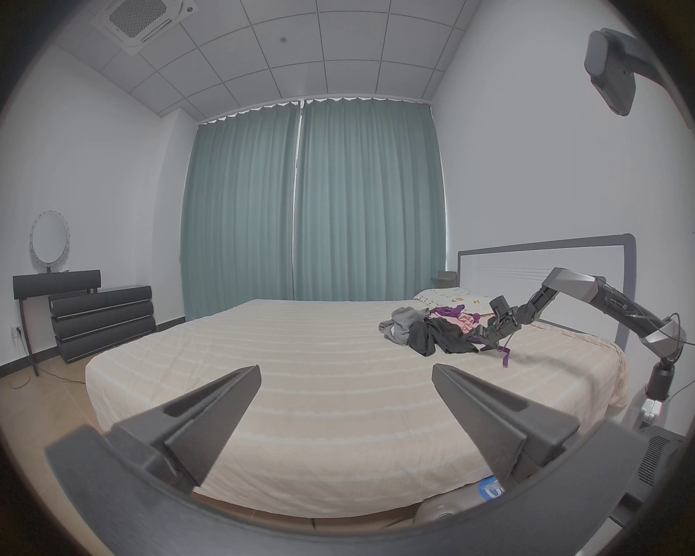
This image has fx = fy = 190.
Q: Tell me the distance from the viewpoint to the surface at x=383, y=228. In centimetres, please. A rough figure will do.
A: 194 centimetres.
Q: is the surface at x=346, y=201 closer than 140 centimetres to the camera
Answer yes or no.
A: No.
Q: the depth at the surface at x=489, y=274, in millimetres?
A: 1204 millimetres.
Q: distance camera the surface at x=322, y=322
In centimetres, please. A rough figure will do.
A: 102 centimetres.
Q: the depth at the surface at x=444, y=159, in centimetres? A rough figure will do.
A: 178 centimetres.
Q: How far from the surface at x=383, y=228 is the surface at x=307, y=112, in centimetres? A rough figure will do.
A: 179 centimetres.
